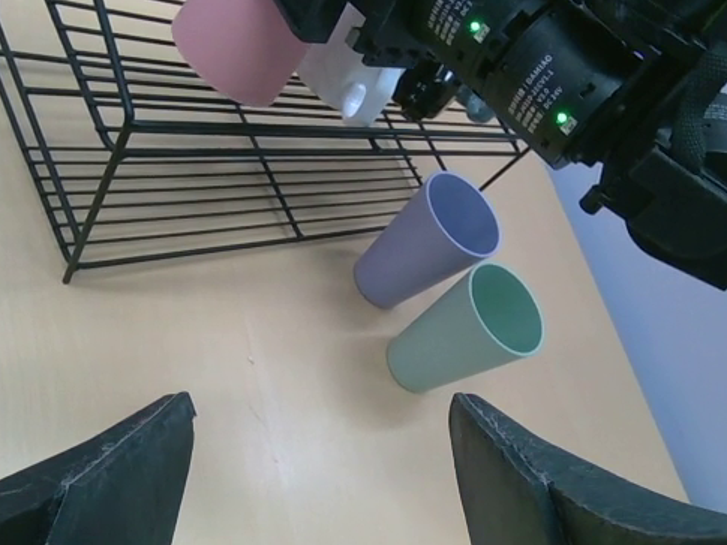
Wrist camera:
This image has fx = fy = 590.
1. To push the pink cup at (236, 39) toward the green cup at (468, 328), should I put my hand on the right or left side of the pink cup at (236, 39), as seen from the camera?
Left.
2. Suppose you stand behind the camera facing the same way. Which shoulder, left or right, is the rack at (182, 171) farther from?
Right.
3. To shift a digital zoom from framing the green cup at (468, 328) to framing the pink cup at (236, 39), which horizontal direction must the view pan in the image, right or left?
Left.
